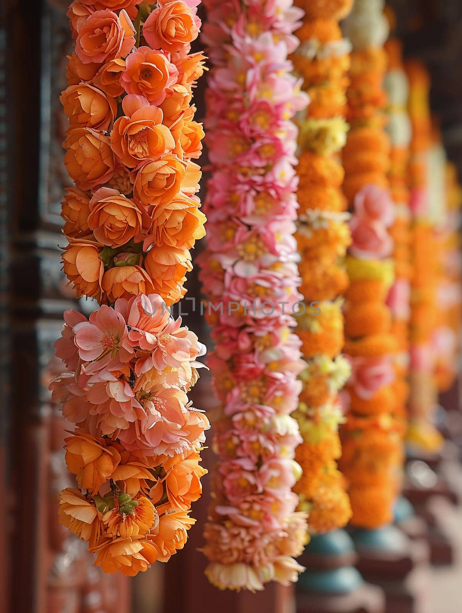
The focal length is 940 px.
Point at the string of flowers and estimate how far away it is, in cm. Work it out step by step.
Location: (401, 217)
Edges: (392, 36), (401, 417)
Size in the image = √((401 − 392)² + (417 − 36)²) = 381 px
True size ≈ 71.9 cm
Distance from the camera = focal length × true size ÷ size in the image = 940 × 71.9 ÷ 381 = 177.4 cm
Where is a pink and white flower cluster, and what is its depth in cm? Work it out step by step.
Location: (131, 377)
Edges: (75, 311), (186, 450)
Size in the image = √((186 − 75)² + (450 − 311)²) = 178 px
True size ≈ 16.5 cm
Distance from the camera = focal length × true size ÷ size in the image = 940 × 16.5 ÷ 178 = 87.1 cm
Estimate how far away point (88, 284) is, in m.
0.868
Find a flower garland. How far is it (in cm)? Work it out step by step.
Location: (421, 269)
Edges: (415, 61), (424, 447)
Size in the image = √((424 − 415)² + (447 − 61)²) = 386 px
True size ≈ 92.3 cm
Distance from the camera = focal length × true size ÷ size in the image = 940 × 92.3 ÷ 386 = 224.8 cm
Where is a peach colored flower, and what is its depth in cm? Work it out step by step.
Location: (140, 132)
Edges: (137, 95), (142, 161)
Size in the image = √((142 − 137)² + (161 − 95)²) = 66 px
True size ≈ 6.0 cm
Distance from the camera = focal length × true size ÷ size in the image = 940 × 6.0 ÷ 66 = 85.5 cm
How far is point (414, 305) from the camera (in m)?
2.176
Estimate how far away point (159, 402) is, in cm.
86.2
